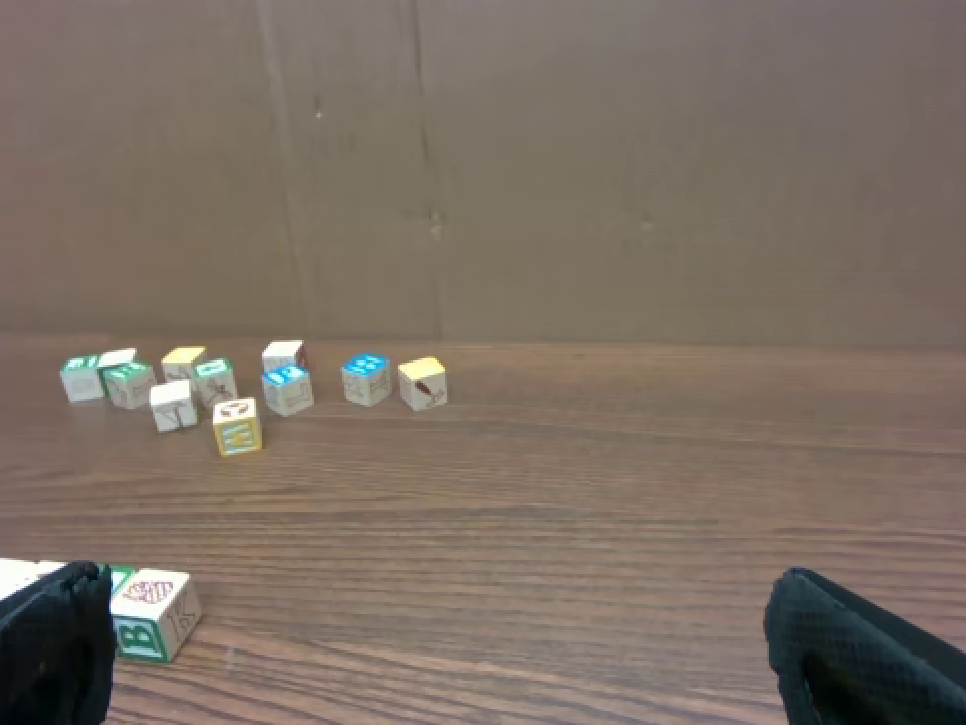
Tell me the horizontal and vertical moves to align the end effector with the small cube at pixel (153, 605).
147 mm to the left, then 167 mm down.

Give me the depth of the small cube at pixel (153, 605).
314 mm.

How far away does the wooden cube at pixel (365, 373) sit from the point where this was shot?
531 mm.

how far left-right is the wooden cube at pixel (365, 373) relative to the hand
76 mm to the left.

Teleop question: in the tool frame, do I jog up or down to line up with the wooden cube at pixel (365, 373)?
Down.

